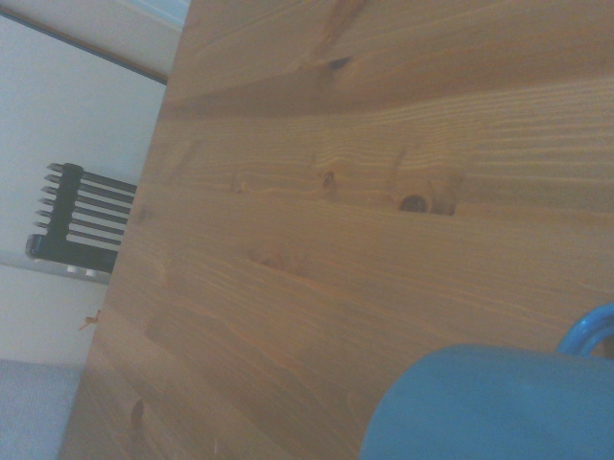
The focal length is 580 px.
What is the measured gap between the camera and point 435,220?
26.5cm

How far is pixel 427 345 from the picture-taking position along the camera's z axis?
0.822ft

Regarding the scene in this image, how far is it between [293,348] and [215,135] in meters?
0.248

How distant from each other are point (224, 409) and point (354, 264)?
144mm

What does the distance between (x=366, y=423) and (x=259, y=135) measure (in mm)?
244

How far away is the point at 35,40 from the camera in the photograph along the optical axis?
173.3cm

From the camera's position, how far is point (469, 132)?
262mm

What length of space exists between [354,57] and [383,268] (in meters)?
0.145

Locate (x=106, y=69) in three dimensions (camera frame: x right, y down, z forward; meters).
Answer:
(-0.616, -0.525, 1.826)

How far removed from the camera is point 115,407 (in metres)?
0.541

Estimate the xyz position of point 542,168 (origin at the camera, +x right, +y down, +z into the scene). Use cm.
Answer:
(9.2, -2.7, 22.6)

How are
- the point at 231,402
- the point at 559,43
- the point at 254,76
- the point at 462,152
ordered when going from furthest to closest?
the point at 254,76 > the point at 231,402 > the point at 462,152 > the point at 559,43

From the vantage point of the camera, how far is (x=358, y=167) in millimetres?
324

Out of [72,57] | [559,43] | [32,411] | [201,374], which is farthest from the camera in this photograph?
[72,57]

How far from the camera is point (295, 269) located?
35.1cm

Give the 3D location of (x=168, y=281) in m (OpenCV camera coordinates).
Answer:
(-0.121, 0.039, 0.516)

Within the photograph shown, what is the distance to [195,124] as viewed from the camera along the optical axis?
1.844 feet

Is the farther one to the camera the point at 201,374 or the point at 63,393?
the point at 63,393

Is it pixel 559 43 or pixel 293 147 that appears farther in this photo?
pixel 293 147

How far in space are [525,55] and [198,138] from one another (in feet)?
1.164

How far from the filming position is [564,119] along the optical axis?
0.223 metres

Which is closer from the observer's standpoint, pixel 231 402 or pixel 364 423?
pixel 364 423

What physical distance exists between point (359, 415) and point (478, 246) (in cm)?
9.9
